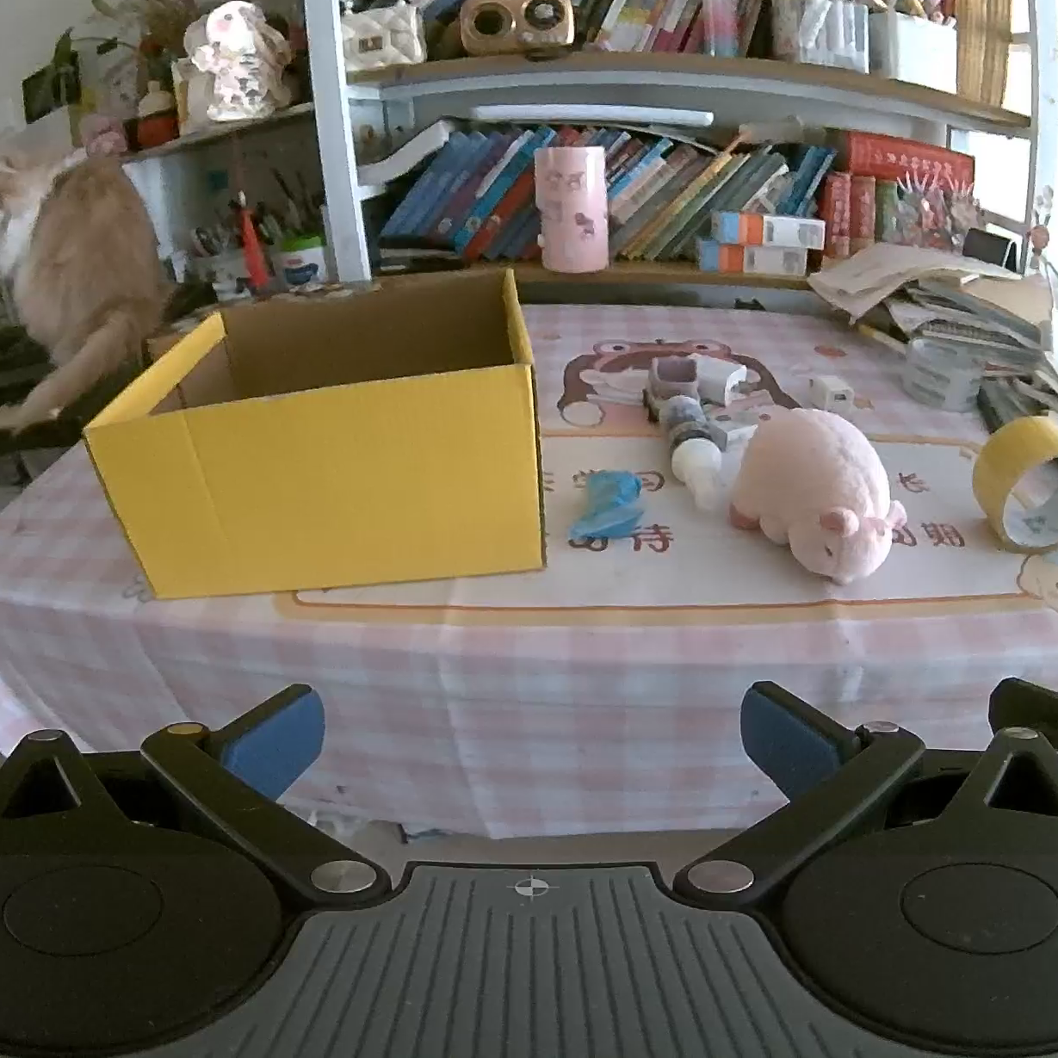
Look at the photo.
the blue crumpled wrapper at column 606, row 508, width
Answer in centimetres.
3.6 centimetres
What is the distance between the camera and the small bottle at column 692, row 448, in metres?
0.399 metres
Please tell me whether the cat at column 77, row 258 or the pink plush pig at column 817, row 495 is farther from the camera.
the cat
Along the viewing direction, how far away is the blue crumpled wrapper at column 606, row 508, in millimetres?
363 millimetres
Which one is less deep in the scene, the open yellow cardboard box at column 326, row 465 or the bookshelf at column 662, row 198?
the open yellow cardboard box
